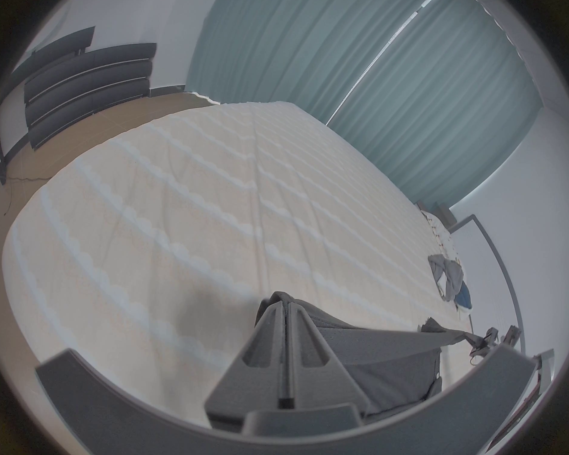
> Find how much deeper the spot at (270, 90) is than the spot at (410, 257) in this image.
69.3 cm
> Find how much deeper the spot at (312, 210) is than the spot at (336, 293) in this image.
8.3 cm
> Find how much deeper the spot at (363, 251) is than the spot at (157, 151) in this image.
12.2 cm
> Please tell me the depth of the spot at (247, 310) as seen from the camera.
15.6 cm
